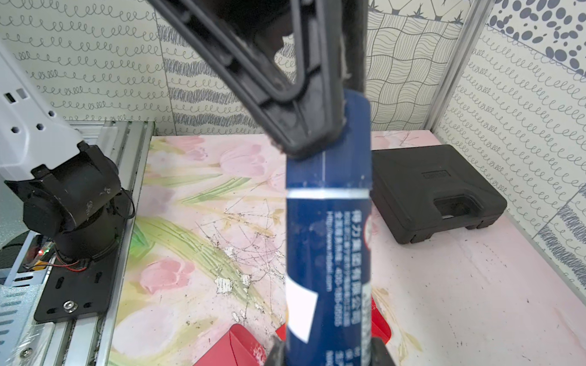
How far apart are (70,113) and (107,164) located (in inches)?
13.62

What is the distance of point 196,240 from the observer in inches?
18.25

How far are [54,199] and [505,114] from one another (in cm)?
79.0

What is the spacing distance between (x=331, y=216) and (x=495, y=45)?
776 millimetres

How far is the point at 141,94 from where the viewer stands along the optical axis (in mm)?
627

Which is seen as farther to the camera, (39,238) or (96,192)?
(39,238)

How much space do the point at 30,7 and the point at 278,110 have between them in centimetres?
64.6

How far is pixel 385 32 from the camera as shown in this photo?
639mm

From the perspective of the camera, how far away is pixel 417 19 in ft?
2.10

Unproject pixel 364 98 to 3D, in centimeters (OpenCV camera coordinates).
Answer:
(2.0, -2.2, 7.9)

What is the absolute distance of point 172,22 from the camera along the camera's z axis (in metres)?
0.08

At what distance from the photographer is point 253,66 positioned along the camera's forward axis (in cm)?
7.5

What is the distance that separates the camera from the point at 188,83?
0.63 meters

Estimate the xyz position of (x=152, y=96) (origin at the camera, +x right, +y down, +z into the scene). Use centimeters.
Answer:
(-28.4, -16.5, 63.4)

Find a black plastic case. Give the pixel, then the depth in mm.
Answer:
(437, 192), 498 mm

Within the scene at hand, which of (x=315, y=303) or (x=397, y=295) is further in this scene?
(x=397, y=295)

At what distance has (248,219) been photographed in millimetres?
503
